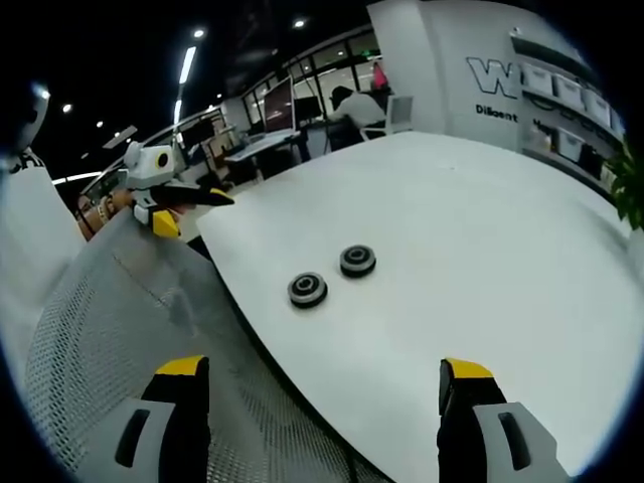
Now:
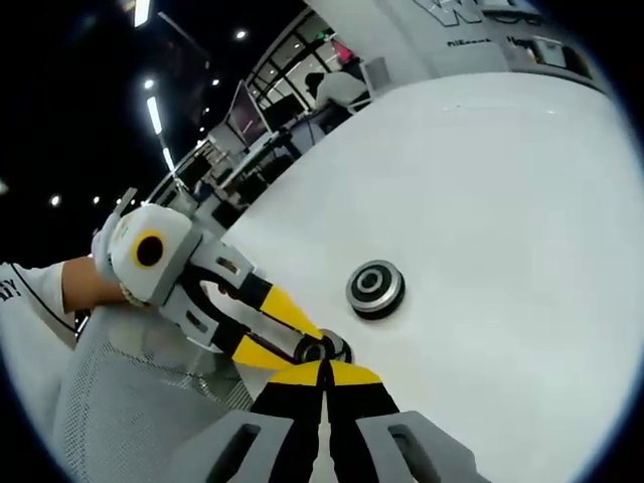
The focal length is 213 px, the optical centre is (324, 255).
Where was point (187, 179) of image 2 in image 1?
[186, 138]
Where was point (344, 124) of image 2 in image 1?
[354, 147]
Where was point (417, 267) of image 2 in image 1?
[385, 259]
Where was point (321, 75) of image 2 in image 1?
[350, 92]
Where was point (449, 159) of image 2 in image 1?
[427, 204]
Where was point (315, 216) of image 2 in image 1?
[318, 211]
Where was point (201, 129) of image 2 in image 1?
[219, 95]
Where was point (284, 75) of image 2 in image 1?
[315, 75]
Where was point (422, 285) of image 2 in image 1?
[386, 269]
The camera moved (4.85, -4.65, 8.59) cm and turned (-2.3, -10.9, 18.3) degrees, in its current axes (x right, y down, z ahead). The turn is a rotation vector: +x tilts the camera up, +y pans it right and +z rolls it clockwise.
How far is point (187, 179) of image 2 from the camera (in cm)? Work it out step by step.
Match in image 1: (186, 138)
Lens distortion: too large to triangulate
Depth ≈ 272.7 cm
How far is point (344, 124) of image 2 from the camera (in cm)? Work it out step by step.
Match in image 1: (354, 147)
Lens distortion: too large to triangulate
Depth ≈ 67.3 cm
